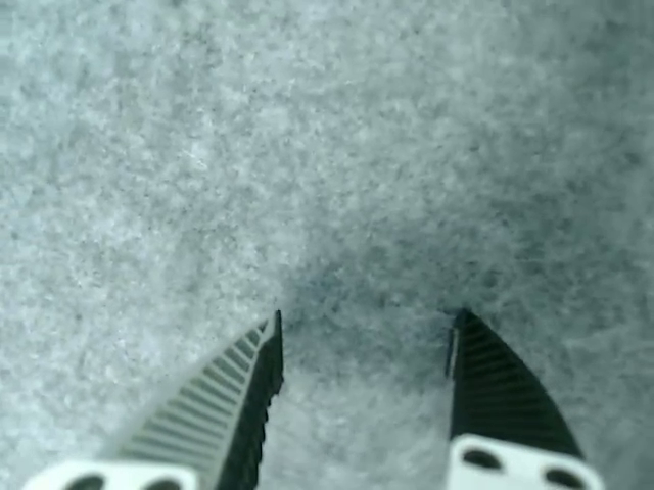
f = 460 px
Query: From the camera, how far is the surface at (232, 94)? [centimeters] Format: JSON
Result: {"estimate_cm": 11.6}
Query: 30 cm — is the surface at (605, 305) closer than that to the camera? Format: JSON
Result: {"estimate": true}
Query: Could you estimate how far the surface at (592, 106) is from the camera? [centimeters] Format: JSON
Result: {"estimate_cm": 11.0}
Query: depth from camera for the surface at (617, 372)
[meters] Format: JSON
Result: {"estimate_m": 0.119}
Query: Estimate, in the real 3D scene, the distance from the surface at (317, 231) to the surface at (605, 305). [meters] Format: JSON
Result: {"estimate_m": 0.075}
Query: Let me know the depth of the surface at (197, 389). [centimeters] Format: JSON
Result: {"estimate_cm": 9.0}
